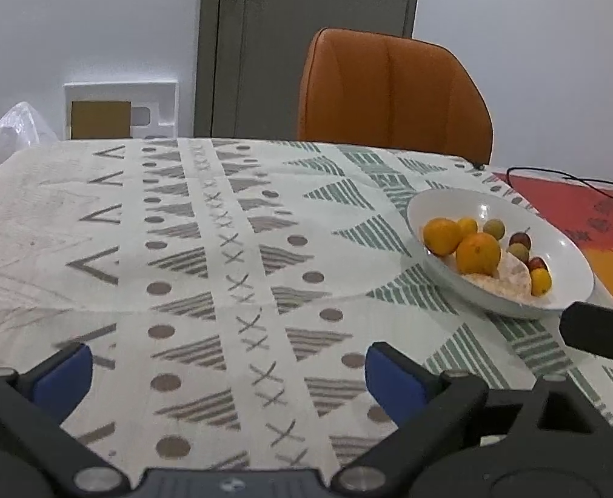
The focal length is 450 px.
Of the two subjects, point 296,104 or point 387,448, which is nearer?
point 387,448

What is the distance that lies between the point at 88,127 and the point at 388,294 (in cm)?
158.7

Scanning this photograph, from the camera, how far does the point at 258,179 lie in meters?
0.502

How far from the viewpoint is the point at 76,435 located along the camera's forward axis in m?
0.207

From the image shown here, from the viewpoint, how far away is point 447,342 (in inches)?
12.83

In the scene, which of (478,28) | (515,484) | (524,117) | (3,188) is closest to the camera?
(515,484)

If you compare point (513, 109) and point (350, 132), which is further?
point (513, 109)

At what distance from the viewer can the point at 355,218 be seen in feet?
1.519

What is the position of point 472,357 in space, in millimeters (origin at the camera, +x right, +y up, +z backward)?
(127, -80, -318)

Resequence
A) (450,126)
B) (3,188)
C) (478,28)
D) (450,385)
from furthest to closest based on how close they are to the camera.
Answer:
(478,28) > (450,126) > (3,188) > (450,385)

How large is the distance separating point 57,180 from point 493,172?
0.645 m

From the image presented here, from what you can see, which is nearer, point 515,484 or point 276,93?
point 515,484

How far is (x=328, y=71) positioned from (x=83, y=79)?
1.192 meters

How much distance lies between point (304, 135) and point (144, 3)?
3.692ft

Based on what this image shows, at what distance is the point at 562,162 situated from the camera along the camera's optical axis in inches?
42.18

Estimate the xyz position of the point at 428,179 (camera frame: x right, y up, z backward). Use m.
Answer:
(0.166, 0.093, -0.590)

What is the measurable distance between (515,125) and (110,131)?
4.775 ft

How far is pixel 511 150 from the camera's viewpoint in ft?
4.181

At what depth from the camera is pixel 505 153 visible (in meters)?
1.302

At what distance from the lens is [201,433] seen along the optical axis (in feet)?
0.751

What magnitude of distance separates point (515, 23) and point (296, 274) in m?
1.251

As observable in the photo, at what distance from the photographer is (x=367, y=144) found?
2.958 ft

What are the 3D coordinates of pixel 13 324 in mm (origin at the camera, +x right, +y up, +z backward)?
(-198, -54, -259)
